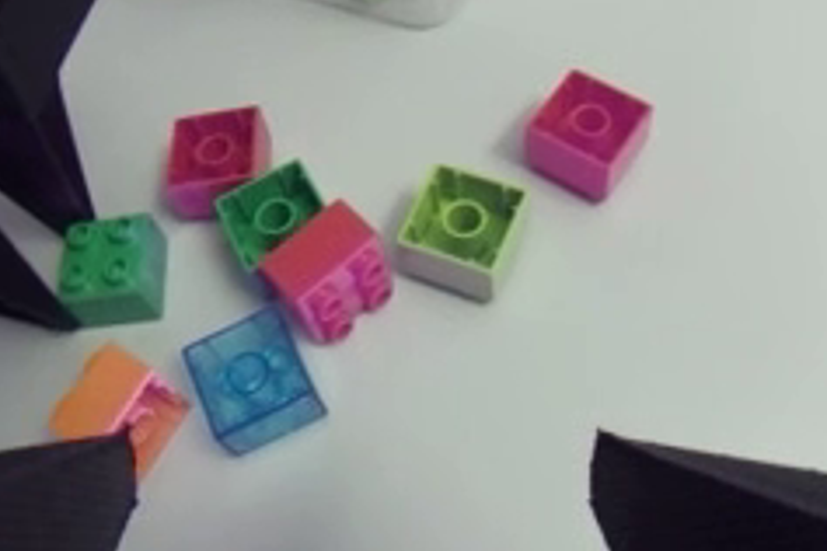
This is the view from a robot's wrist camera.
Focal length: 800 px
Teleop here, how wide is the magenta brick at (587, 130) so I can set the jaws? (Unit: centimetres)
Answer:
3.5 centimetres.
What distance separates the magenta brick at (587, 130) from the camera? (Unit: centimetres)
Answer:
25.8 centimetres.
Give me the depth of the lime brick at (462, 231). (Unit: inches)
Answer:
9.8 inches.
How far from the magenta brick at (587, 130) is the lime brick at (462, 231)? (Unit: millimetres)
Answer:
57 millimetres.
